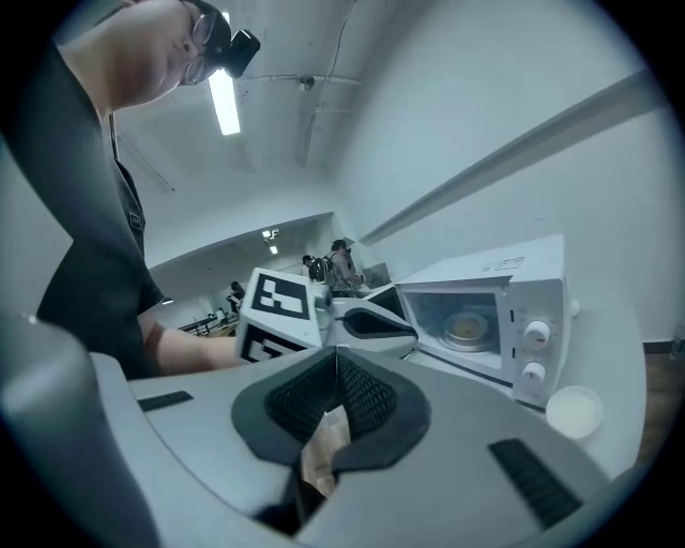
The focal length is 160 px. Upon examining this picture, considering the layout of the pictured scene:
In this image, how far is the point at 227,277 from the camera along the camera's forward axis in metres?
4.908

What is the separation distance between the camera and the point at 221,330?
3.034 metres

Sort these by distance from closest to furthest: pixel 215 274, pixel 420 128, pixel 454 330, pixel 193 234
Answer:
pixel 454 330
pixel 420 128
pixel 193 234
pixel 215 274

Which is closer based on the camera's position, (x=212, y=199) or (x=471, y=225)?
(x=471, y=225)

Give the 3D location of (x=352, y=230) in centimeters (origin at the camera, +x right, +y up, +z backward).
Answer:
(18.6, 71.1, -277.6)

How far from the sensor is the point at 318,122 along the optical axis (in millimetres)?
1764

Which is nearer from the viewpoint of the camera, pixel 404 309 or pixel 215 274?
pixel 404 309

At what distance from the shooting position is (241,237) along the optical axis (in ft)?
7.839

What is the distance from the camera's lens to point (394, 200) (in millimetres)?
1659

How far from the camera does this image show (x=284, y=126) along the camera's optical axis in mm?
1815

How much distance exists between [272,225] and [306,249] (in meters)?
3.318

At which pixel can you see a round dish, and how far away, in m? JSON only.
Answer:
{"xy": [467, 325], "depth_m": 0.423}

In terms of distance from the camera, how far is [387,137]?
1.337m

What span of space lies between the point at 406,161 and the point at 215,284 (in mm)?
6216

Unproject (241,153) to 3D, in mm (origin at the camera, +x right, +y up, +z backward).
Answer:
(-1644, 1925, -2046)

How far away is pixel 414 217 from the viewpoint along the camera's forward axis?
5.301 ft

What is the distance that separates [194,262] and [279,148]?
4950 millimetres

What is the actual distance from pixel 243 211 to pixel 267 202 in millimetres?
410
